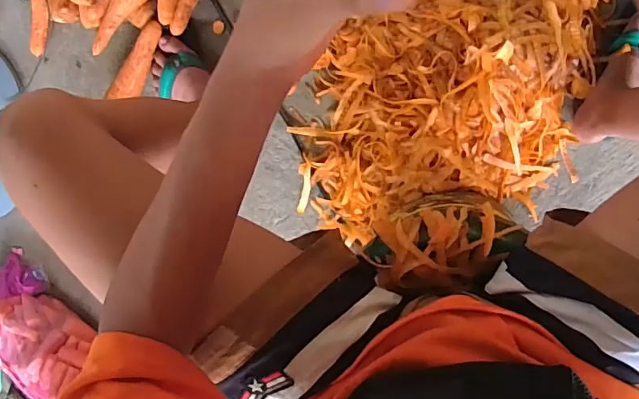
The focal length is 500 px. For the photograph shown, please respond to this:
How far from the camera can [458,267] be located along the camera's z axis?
49.5 centimetres

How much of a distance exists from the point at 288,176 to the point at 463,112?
0.324 metres

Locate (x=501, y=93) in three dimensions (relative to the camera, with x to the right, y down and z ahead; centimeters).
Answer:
(25.9, -14.9, 66.1)

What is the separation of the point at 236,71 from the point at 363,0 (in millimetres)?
96

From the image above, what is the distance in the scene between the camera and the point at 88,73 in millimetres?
905

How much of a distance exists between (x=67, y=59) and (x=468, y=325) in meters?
0.917

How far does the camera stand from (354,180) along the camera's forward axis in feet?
2.567

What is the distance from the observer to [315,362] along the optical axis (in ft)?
1.335

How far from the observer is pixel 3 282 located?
1.085 m

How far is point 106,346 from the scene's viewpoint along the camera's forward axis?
0.997ft

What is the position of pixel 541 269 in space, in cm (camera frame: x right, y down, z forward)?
(20.0, 6.6, 41.5)

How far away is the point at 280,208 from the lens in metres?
0.864

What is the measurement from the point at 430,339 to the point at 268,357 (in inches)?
5.29

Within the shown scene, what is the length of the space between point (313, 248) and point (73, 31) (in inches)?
29.75

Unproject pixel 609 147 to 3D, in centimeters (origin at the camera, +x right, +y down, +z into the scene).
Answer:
(47.5, -7.8, 71.1)

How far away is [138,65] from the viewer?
2.668 ft

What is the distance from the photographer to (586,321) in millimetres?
354
